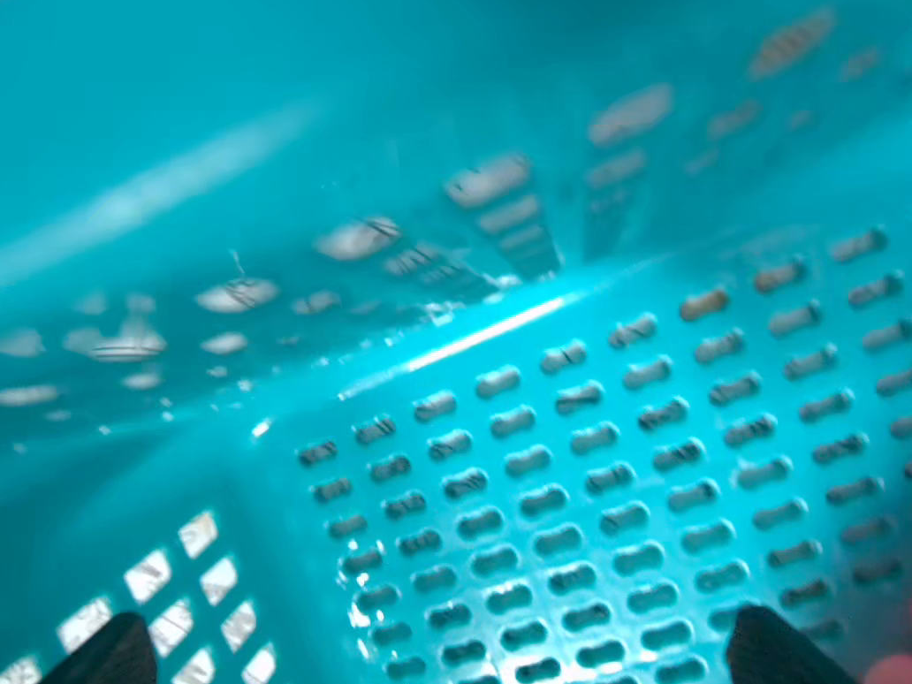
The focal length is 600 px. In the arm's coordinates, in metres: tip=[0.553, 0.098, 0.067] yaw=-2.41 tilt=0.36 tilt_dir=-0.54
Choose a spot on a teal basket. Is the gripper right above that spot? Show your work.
Teal basket: pixel (398, 395)
Spot straight below the gripper: (455, 496)
Offset right in the image ≈ -0.013 m
Offset up in the image ≈ 0.024 m
Image right, in the arm's axes = (cos(yaw), sin(yaw)) = (cos(-2.41), sin(-2.41)) = (-0.744, -0.668)
Image up, in the arm's axes = (-sin(yaw), cos(yaw)) = (0.668, -0.744)
Move = offset right × image right + offset up × image up = -0.013 × (-0.744, -0.668) + 0.024 × (0.668, -0.744) = (0.026, -0.009) m
New position = tip + move = (0.553, 0.098) + (0.026, -0.009) = (0.579, 0.089) m
Distance to move = √(0.026² + (-0.009)²) = 0.028 m
Lined up (within 0.02 m)? 0.028 ≥ 0.02, so no
